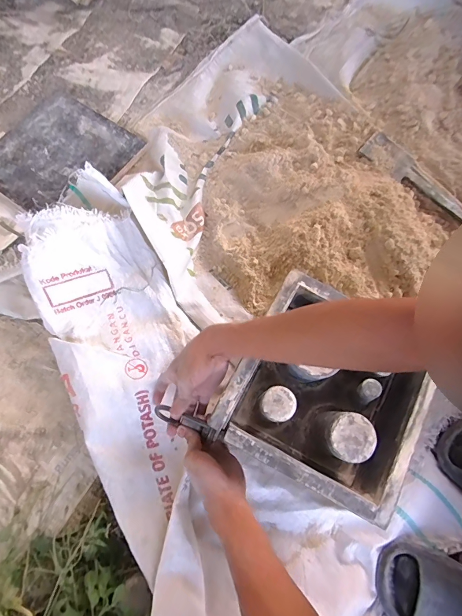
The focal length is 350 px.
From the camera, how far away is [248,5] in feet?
2.556

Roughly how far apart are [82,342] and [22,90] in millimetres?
580

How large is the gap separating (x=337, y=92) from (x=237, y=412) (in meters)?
0.641

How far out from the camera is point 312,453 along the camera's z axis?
511 mm

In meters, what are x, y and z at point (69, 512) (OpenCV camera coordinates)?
(-0.236, 0.299, 0.509)

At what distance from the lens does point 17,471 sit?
1.755 feet

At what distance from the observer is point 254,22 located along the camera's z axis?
0.718 meters

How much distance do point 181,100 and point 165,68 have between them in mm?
92

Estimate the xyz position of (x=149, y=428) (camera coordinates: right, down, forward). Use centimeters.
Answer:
(-12.6, 18.5, 53.5)

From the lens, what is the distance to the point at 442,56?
0.734 m

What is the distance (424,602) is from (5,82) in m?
1.170

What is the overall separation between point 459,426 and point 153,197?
0.621 meters

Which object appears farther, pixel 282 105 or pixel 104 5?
pixel 104 5

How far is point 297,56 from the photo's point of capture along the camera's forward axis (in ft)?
2.351

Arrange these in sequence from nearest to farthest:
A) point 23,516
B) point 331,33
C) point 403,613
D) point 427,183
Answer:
point 403,613, point 23,516, point 427,183, point 331,33

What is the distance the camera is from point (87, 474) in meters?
0.530

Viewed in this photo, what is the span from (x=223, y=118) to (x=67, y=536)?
761 millimetres

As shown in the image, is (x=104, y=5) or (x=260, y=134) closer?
(x=260, y=134)

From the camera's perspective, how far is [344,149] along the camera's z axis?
646mm

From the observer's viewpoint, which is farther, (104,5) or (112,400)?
(104,5)

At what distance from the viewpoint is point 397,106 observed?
69.3 cm

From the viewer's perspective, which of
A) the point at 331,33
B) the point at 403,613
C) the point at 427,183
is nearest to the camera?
the point at 403,613

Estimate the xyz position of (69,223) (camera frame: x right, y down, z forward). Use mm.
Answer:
(-253, -132, 552)
